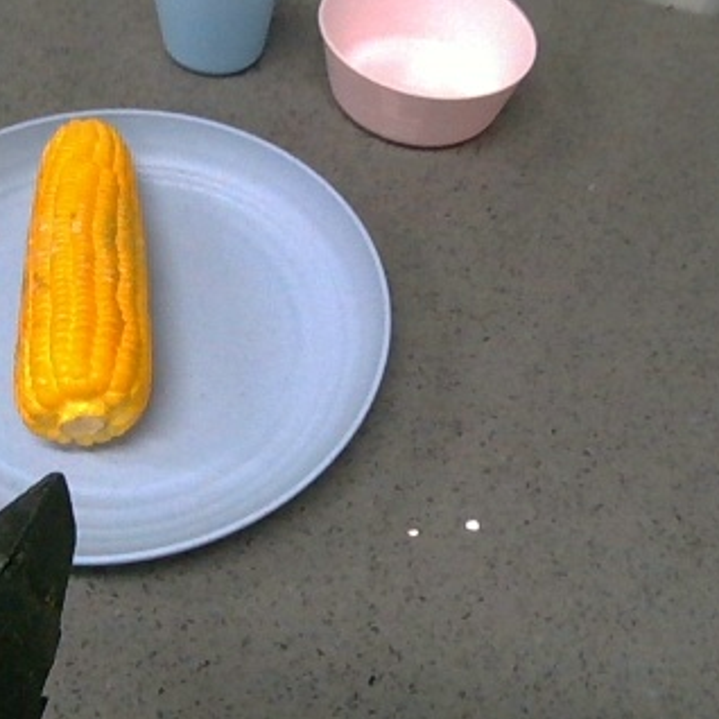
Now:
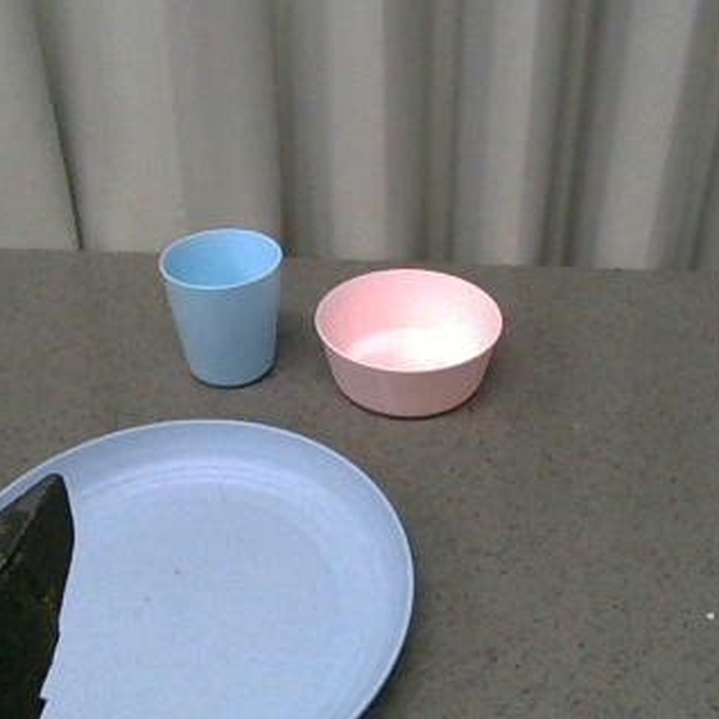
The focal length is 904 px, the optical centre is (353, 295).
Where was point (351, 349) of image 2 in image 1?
[354, 53]
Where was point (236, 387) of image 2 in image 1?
[216, 76]
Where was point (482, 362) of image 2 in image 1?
[501, 98]
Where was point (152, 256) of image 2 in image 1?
out of view
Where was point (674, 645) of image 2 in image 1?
[650, 446]
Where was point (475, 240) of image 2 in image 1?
out of view
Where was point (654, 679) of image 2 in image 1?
[622, 479]
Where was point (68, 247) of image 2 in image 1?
out of view
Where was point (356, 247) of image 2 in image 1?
out of view
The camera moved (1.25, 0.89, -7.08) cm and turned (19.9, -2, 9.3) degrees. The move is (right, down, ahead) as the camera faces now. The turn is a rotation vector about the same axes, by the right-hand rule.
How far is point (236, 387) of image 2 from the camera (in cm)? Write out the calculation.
Same point in image 1: (216, 76)
Lens distortion: small
Without the rotation = (216, 76) rotated by (-19.9, 2, -9.3) degrees = (243, 415)
Parallax in y = 415 - 387 = 28 px
Pixels from centre = 415 - 295 = 120 px
Depth = (focal length * move down - pixels from centre * move ahead) / parallax = (904 * 0.89 - 120 * (-7.08)) / 28 = (804.56 - (-849.6)) / 28 = 1654.16 / 28 = 59.1 cm
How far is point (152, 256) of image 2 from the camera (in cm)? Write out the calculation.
Same point in image 1: out of view, so can't triangulate
Depth by eye: about 75.6 cm
